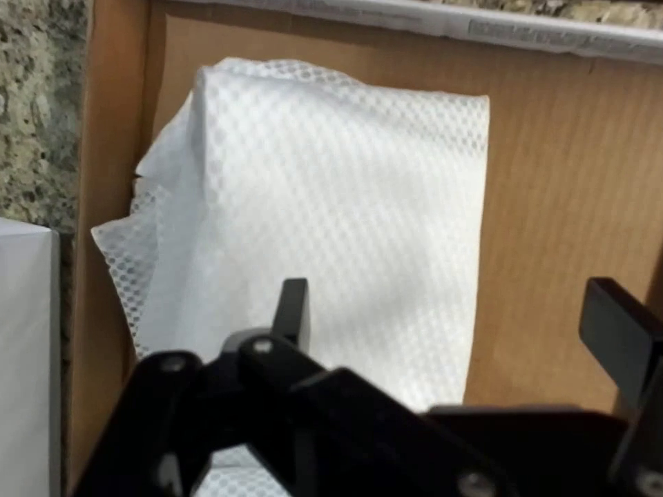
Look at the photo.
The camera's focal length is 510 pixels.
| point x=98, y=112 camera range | 10.5 in |
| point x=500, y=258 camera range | 10.7 in |
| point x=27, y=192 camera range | 12.9 in |
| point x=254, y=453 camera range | 4.6 in |
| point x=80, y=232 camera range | 11.0 in |
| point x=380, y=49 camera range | 10.3 in |
